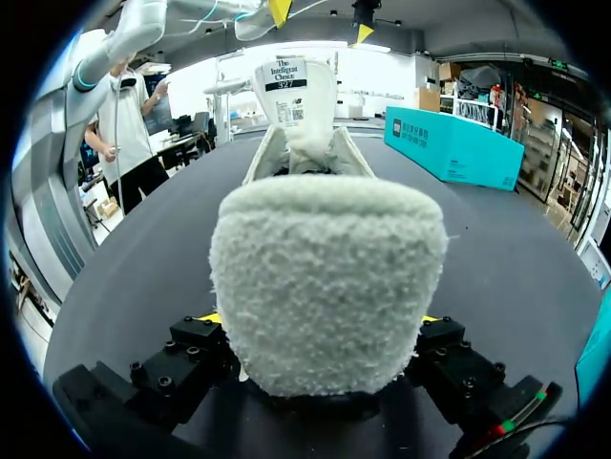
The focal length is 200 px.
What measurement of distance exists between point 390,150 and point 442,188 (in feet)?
0.907

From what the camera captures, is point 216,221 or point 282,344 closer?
point 282,344

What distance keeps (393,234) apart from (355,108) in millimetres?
2144

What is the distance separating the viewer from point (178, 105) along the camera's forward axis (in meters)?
2.881

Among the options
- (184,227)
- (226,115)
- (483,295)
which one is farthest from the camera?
(226,115)

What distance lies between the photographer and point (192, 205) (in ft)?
0.923

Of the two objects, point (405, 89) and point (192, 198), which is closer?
point (192, 198)

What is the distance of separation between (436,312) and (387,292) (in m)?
0.120

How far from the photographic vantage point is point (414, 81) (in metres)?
3.005

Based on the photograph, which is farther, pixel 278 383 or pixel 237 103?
pixel 237 103

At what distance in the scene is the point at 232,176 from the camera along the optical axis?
37.7 cm

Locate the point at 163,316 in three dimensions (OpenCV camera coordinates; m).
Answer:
(-0.132, 0.069, 0.122)

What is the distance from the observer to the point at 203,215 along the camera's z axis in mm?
252

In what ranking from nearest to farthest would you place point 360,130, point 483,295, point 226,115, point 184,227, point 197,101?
1. point 483,295
2. point 184,227
3. point 360,130
4. point 226,115
5. point 197,101

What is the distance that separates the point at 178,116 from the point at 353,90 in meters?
3.801

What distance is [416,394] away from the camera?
82 millimetres

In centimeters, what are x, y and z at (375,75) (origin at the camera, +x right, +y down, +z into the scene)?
(111.7, -314.4, 289.0)

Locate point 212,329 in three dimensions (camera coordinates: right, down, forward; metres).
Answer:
(-0.042, 0.037, 0.066)

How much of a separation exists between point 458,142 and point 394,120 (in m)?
0.286

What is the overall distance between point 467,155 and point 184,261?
509mm

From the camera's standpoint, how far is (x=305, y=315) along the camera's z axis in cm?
4.8

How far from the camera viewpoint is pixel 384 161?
0.441 m

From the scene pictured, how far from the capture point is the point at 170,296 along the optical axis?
0.459 ft
